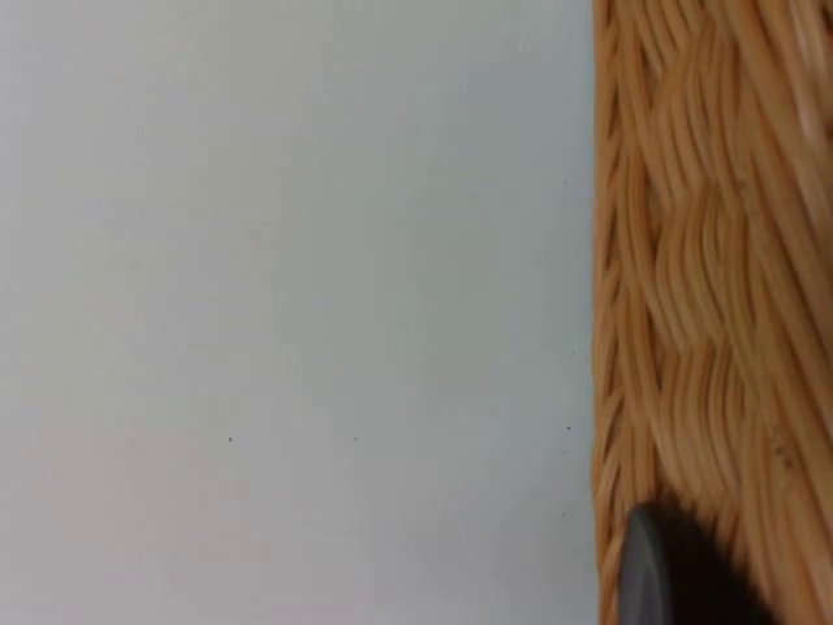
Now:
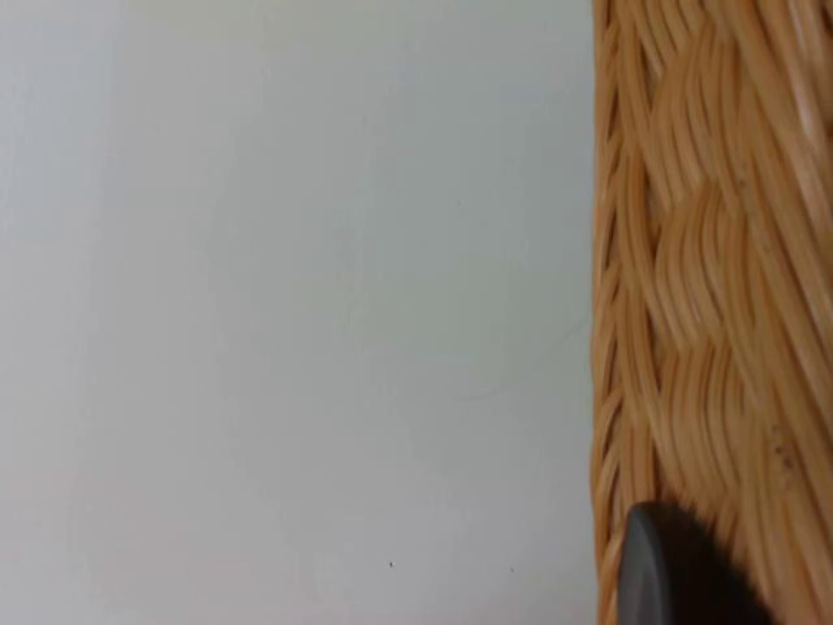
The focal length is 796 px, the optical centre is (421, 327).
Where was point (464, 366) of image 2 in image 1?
[294, 244]
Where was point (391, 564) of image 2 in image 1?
[228, 441]
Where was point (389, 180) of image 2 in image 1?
[200, 52]
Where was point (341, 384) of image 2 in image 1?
[163, 267]
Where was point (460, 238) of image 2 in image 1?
[282, 113]
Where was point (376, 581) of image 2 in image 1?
[214, 458]
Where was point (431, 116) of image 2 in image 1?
out of view
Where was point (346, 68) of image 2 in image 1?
out of view
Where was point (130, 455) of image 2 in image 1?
out of view
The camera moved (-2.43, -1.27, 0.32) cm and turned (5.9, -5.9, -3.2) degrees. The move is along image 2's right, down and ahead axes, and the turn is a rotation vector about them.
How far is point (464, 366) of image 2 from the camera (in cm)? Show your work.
Same point in image 1: (294, 244)
Lens distortion: small
Corrected for the turn = (294, 244) rotated by (-5.9, 5.9, 3.2) degrees = (380, 322)
Shift in x = 380 − 464 = -84 px
Pixels from centre = 380 − 421 = -41 px
Depth = (focal length × move right − pixels from centre × move ahead) ÷ shift = (796 × (-2.43) − (-41) × 0.32) ÷ (-84) = (-1934.28 − (-13.12)) ÷ (-84) = -1921.16 ÷ (-84) = 22.9 cm
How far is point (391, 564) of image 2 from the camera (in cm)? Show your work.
Same point in image 1: (228, 441)
Lens distortion: small
Corrected for the turn = (228, 441) rotated by (-5.9, 5.9, 3.2) degrees = (302, 514)
Shift in x = 302 − 391 = -89 px
Pixels from centre = 302 − 421 = -119 px
Depth = (focal length × move right − pixels from centre × move ahead) ÷ shift = (796 × (-2.43) − (-119) × 0.32) ÷ (-89) = (-1934.28 − (-38.08)) ÷ (-89) = -1896.2 ÷ (-89) = 21.3 cm
